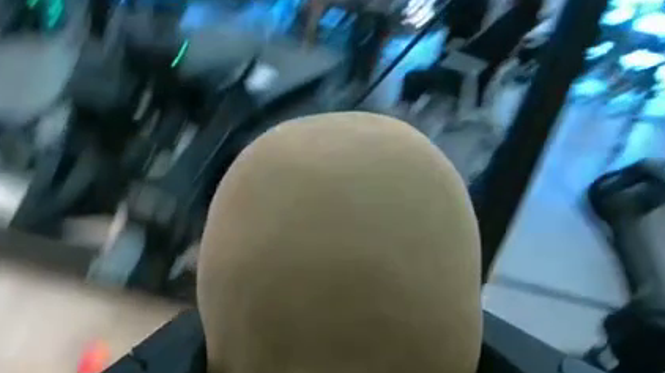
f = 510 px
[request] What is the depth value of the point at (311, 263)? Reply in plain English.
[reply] The camera is separated from the point at (311, 263) by 7.2cm.
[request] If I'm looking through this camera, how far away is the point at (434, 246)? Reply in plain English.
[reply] The point at (434, 246) has a depth from the camera of 7.5cm.
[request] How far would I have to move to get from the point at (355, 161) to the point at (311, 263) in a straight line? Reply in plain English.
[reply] The direct distance between the point at (355, 161) and the point at (311, 263) works out to 1.6cm.
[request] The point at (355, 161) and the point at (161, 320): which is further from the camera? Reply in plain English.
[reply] Checking the point at (355, 161) against the point at (161, 320), the farther from the camera turns out to be the point at (161, 320).
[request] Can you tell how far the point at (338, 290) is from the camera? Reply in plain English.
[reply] From the lens, the point at (338, 290) is about 7.2cm away.
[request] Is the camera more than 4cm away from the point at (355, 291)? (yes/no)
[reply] yes
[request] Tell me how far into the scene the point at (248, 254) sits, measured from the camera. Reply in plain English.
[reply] The depth of the point at (248, 254) is 7.4cm.
